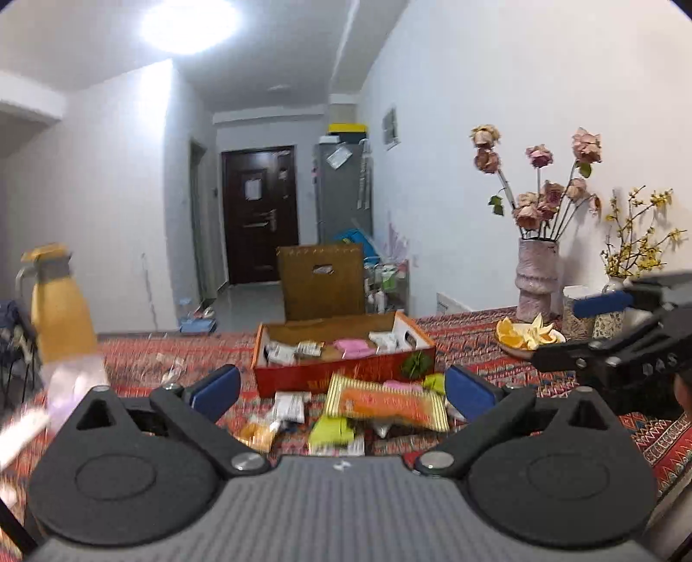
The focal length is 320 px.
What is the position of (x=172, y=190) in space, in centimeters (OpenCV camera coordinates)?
(-162.5, -92.7, 266.4)

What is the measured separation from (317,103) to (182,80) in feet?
6.758

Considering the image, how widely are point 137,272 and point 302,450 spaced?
283.2 centimetres

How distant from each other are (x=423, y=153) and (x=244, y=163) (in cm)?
348.5

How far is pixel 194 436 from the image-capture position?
66 millimetres

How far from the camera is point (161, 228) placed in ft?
8.195

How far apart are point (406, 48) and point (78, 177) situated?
307.5 cm

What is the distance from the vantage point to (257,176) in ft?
14.931

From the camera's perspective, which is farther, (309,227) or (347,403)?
(309,227)

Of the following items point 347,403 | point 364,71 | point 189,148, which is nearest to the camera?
point 347,403

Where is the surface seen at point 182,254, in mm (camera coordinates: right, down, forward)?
(-1639, -343, 2989)

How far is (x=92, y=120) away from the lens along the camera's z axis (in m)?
2.103

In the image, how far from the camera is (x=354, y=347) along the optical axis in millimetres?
687

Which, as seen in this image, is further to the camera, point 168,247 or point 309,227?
point 309,227

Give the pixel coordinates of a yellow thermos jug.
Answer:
[60,306]

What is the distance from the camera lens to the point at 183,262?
3.006 metres

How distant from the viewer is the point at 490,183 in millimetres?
1155

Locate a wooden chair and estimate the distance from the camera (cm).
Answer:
[321,280], 142.5 cm

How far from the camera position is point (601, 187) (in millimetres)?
598

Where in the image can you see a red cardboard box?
(346, 373)
